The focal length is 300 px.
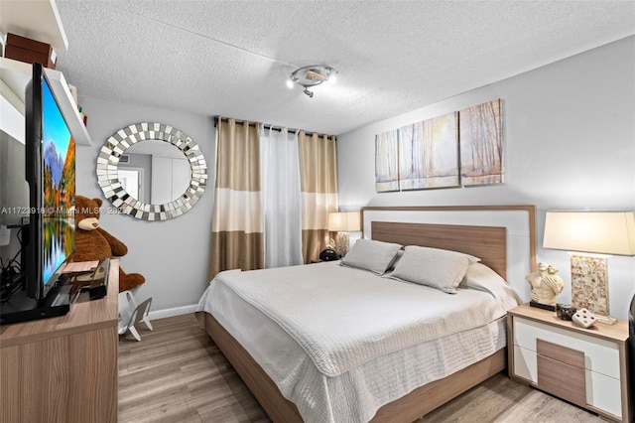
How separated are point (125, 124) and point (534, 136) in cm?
409

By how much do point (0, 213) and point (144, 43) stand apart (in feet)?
4.88

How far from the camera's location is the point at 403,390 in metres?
1.61

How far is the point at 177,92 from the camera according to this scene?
9.87 feet

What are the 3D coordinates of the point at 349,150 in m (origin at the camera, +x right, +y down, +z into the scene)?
(0.49, -0.93, 4.53)

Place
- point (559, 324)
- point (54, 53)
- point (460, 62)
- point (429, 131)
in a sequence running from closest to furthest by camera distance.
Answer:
1. point (54, 53)
2. point (559, 324)
3. point (460, 62)
4. point (429, 131)

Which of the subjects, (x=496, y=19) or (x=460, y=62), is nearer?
(x=496, y=19)

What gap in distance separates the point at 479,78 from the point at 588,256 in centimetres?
170

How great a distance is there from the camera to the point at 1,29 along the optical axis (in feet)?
4.53

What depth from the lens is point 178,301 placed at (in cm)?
364

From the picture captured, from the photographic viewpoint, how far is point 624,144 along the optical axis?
2051 mm

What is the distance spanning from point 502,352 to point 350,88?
8.58 ft

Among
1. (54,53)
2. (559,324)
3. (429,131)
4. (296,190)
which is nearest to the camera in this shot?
(54,53)

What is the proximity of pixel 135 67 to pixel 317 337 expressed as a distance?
2567 millimetres

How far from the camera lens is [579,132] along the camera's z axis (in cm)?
225

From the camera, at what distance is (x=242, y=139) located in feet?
13.0

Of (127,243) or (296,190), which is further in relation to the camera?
(296,190)

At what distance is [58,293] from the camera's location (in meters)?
1.21

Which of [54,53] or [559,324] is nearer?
[54,53]

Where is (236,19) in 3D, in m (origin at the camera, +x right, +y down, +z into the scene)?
(-0.51, -1.20, 1.85)

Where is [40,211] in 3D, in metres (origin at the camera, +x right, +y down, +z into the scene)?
(-0.86, 0.00, 0.92)

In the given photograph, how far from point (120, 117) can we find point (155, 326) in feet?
7.69

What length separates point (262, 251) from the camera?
4008mm
